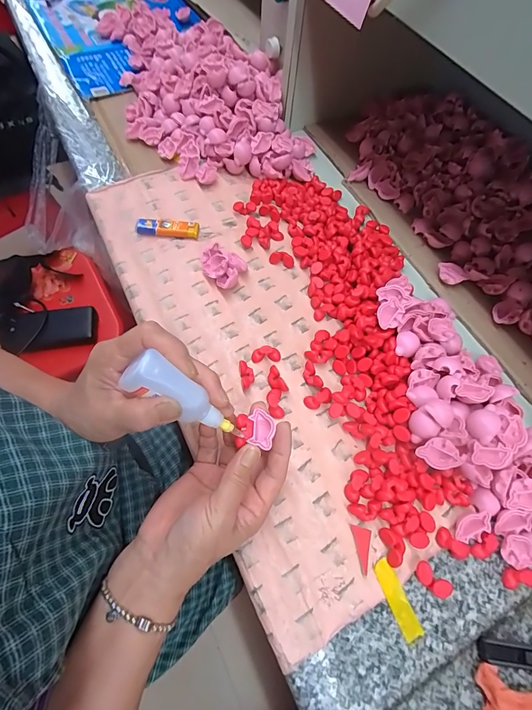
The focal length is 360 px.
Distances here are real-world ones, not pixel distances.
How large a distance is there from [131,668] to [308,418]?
23.8cm

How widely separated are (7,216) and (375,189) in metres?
0.947

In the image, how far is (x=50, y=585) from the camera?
227 mm

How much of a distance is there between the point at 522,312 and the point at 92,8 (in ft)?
3.425

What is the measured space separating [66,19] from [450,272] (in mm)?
942

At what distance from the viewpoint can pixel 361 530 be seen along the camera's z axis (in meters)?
0.326

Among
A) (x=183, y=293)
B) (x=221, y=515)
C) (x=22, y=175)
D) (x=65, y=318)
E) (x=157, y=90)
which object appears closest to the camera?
(x=221, y=515)

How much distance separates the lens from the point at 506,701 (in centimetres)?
27.5

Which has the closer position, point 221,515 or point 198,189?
point 221,515

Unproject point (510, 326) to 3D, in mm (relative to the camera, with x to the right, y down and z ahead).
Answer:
(288, -33, 423)

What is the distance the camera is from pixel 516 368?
1.343 ft

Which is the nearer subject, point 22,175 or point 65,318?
point 65,318

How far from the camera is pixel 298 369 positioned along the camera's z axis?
1.306ft

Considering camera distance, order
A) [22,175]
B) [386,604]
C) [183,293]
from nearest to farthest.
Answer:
[386,604]
[183,293]
[22,175]

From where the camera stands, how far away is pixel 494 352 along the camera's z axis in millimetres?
415

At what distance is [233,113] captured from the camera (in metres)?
0.538

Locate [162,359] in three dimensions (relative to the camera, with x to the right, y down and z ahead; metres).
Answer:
(-0.071, 0.003, 0.248)

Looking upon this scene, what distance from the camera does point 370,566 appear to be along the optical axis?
31.7 cm

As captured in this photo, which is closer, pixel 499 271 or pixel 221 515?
pixel 221 515

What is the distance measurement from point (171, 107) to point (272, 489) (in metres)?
0.594

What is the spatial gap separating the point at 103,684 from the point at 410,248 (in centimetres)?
53.1

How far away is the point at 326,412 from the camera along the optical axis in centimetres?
37.7

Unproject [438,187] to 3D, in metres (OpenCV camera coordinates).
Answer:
(0.242, -0.236, 0.507)
